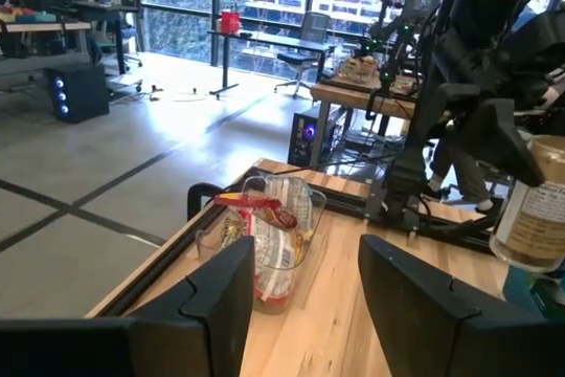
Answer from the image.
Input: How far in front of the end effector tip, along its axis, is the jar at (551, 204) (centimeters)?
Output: 15.5 cm
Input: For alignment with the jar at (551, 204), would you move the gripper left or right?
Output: right
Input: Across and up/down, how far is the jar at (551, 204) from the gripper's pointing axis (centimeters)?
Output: right: 20.8 cm / down: 4.7 cm
